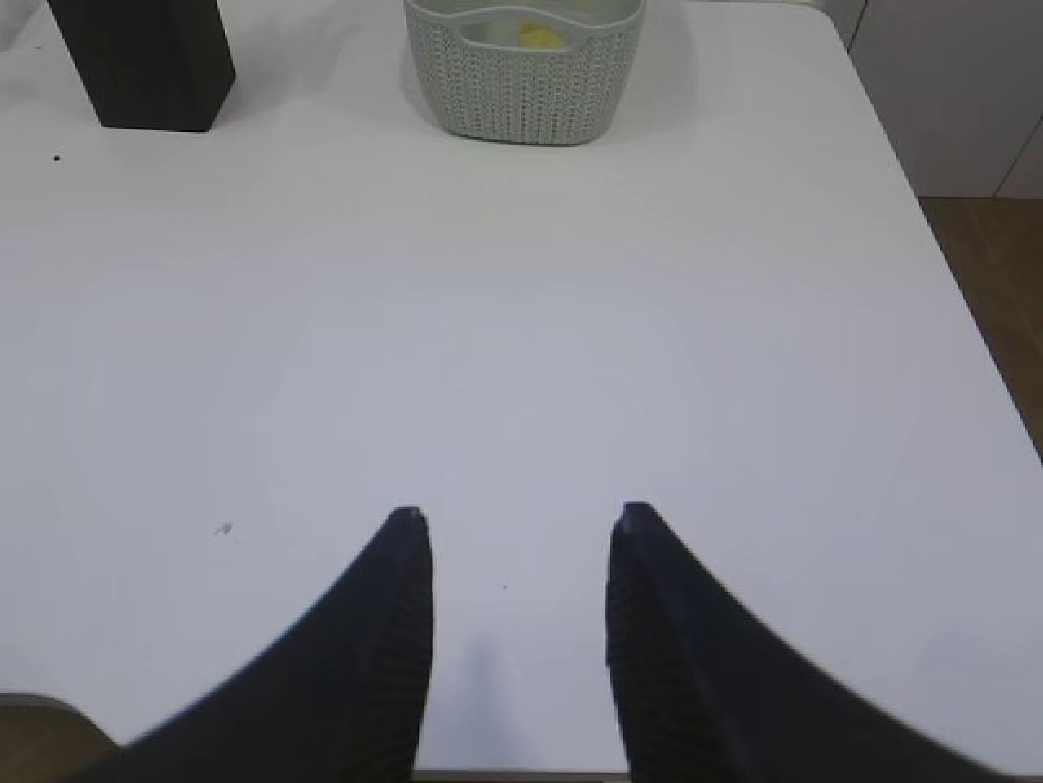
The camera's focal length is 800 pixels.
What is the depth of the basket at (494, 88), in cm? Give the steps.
Physical size ≈ 13.5 cm
Opposite edges: (418, 72), (628, 72)
Apparent size = 628 - 418 = 210 px
Distance from the camera = focal length · physical size / apparent size = 800 · 13.5 / 210 = 51.4 cm
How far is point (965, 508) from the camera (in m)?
0.375
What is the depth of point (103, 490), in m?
0.365
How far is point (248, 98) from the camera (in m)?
0.564
